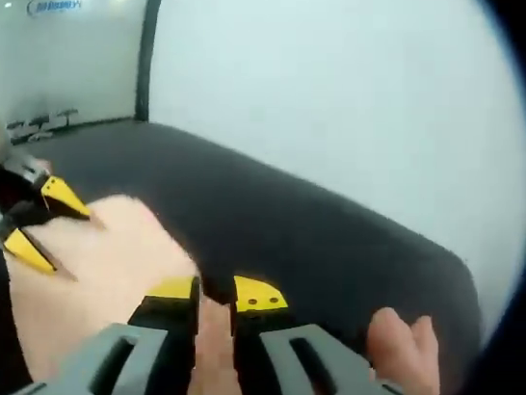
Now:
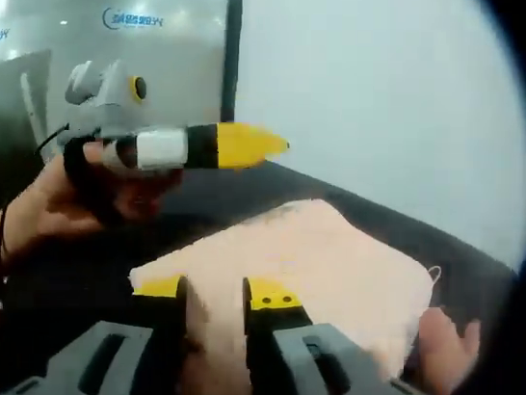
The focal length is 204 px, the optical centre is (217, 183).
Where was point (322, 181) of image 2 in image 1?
[218, 148]
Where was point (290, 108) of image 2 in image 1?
[193, 77]
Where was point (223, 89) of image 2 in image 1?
[139, 62]
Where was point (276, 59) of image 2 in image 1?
[185, 30]
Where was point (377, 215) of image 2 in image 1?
[261, 182]
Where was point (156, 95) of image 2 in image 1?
[73, 77]
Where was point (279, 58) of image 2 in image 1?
[188, 29]
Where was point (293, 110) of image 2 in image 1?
[195, 79]
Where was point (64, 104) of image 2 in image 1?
out of view
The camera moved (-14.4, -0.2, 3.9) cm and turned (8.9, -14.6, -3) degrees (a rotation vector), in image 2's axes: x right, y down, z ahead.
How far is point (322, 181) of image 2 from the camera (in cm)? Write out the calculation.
Same point in image 1: (218, 148)
Lens distortion: too large to triangulate
Estimated depth ≈ 51.9 cm
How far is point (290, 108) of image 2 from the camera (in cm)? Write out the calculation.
Same point in image 1: (193, 77)
Lens distortion: too large to triangulate
Estimated depth ≈ 60.4 cm
